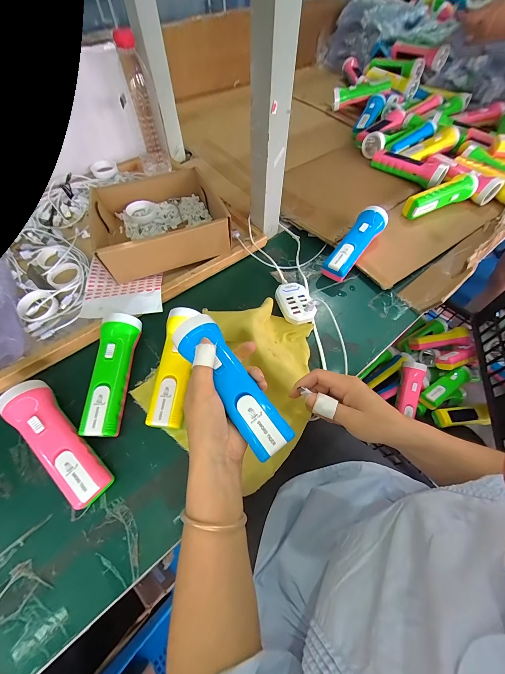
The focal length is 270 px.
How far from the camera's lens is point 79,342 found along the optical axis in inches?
15.40

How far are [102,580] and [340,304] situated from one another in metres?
0.469

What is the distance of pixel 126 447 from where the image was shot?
34.0 centimetres

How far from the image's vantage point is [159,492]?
0.321 m

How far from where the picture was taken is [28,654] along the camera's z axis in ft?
0.821

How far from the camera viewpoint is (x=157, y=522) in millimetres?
307

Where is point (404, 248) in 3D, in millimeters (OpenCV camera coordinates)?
(299, -175, 530)

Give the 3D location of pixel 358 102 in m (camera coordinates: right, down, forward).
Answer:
(0.322, -0.710, 0.816)

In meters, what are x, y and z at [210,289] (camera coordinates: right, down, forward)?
(-0.075, -0.086, 0.481)

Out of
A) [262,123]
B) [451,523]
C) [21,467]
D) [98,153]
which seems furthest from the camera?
[98,153]

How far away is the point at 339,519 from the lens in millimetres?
369

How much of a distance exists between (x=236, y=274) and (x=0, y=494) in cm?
43.3

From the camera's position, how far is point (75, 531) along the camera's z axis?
0.296 m

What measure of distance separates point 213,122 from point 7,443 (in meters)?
0.877

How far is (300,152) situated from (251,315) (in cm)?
88.5

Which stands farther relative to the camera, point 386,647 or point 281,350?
point 281,350

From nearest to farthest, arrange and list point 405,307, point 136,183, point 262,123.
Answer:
point 262,123 < point 405,307 < point 136,183

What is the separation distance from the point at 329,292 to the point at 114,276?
360mm

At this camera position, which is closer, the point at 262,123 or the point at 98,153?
the point at 262,123

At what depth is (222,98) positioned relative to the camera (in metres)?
0.767

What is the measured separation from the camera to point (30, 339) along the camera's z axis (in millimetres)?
394

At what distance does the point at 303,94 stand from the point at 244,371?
3.373 ft
